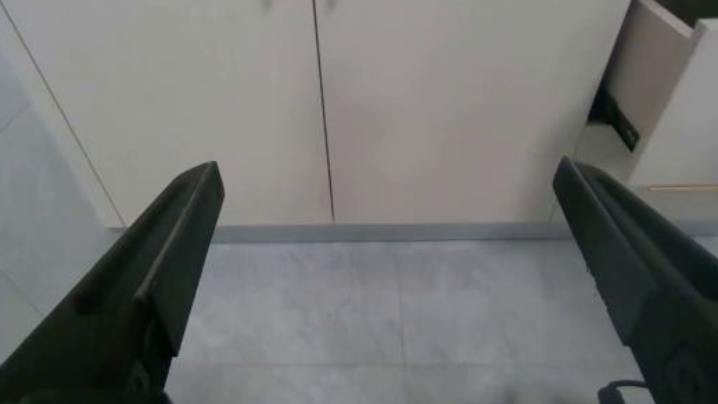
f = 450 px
Is the spot at x=427, y=10 more remote from the camera than the spot at x=143, y=131?
A: No B: Yes
=> A: No
Along the camera's viewing axis, how much farther is the spot at x=255, y=127 than the spot at x=646, y=9?
A: 54.0 centimetres B: 13.7 centimetres C: 107.2 centimetres D: 27.1 centimetres
=> B: 13.7 centimetres
Please tell me the depth of the spot at x=548, y=100 as seen from the camera.
A: 70.3 centimetres B: 41.3 centimetres C: 24.3 centimetres D: 14.3 centimetres
=> A: 70.3 centimetres
Can you tell how far the spot at x=155, y=45 is from the camera?
A: 13.2 centimetres B: 62.5 centimetres C: 6.0 centimetres D: 28.7 centimetres
=> B: 62.5 centimetres
dist the spot at x=230, y=10 to the spot at x=427, y=10?
A: 26.5 centimetres B: 17.5 centimetres
=> A: 26.5 centimetres
What's the depth of the spot at x=230, y=10 in this frame?
A: 15.2 centimetres B: 30.1 centimetres C: 7.6 centimetres D: 59.7 centimetres
=> D: 59.7 centimetres
